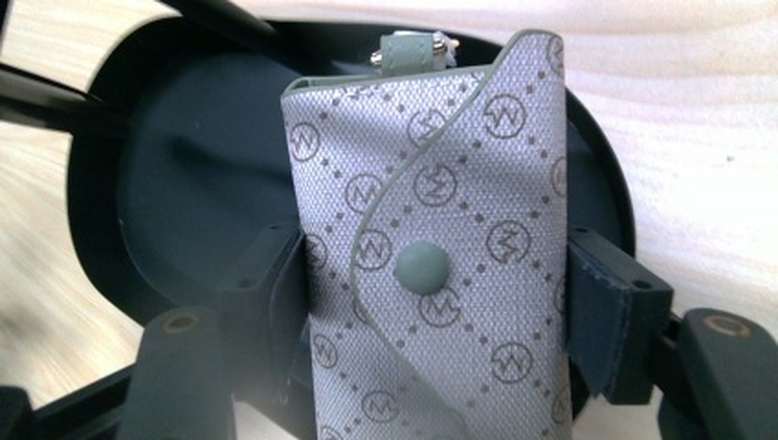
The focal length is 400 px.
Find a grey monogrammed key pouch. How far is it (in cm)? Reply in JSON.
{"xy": [428, 151], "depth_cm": 7.2}
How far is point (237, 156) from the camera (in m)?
0.209
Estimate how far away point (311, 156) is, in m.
0.077
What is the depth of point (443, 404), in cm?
7.9
